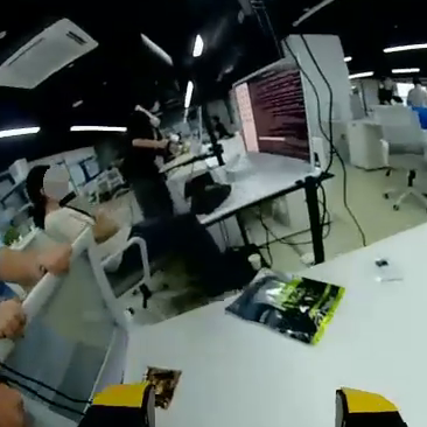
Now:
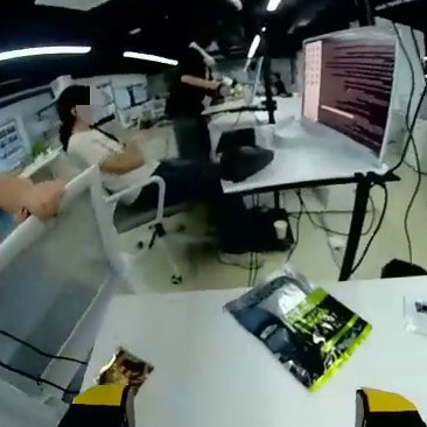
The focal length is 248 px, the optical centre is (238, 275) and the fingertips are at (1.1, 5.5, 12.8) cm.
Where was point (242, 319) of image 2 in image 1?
[242, 314]
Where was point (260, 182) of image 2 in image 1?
[226, 209]
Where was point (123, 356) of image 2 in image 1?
[152, 372]
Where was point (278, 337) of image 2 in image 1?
[273, 317]
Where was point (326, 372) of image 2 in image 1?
[318, 329]
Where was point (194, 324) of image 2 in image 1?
[205, 330]
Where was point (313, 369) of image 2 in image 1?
[308, 329]
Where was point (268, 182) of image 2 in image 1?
[232, 207]
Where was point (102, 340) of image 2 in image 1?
[130, 366]
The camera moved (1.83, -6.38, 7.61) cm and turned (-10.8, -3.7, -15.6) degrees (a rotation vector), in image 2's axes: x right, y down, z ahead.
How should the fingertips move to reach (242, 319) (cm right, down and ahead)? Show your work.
Same point in image 1: (242, 314)
Lens distortion: small
Corrected for the turn = (242, 314) rotated by (10.8, 3.7, 15.6) degrees = (254, 269)
Shift in y = 269 − 319 = -50 px
Pixels from centre = 269 − 275 = -6 px
Depth = (focal length × move down − pixels from centre × move ahead) / shift = (248 × (-6.38) − (-6) × 7.61) / (-50) = (-1582.24 − (-45.66)) / (-50) = -1536.58 / (-50) = 30.7 cm
Right of the camera = (x − centre x) × depth / focal length = (242 − 238) × 30.7 / 248 = 0.5 cm
Down from the camera = (y − centre y) × depth / focal length = (319 − 275) × 30.7 / 248 = 5.4 cm
Offset = (right, down, depth) − fingertips = (0.5, 5.4, 30.7) − (1.1, 5.5, 12.8) = (-0.6, -0.1, 17.9) cm
If I closed now, would that point be between the fingertips? no
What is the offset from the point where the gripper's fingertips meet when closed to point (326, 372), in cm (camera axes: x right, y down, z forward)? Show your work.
Same point in image 1: (318, 329)
Lens distortion: too large to triangulate
Depth by eye ≈ 24.3 cm
Right of the camera ≈ 9.5 cm
Down from the camera ≈ 10.6 cm
Offset = (right, down, depth) − fingertips = (9.5, 10.6, 24.3) − (1.1, 5.5, 12.8) = (8.4, 5.1, 11.5) cm
If I closed now, would that point be between the fingertips? no
